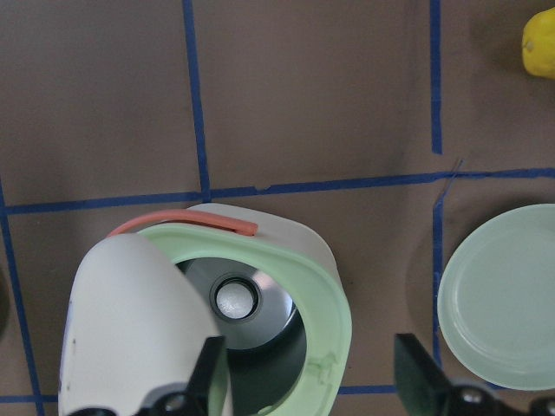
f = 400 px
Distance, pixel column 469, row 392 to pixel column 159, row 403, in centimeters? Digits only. 8.4
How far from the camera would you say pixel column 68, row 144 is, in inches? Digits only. 17.2
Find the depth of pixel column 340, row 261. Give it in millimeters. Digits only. 439
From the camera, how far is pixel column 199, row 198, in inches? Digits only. 17.2
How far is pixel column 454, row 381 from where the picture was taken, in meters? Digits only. 0.454
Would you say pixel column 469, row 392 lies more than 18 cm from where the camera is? Nope
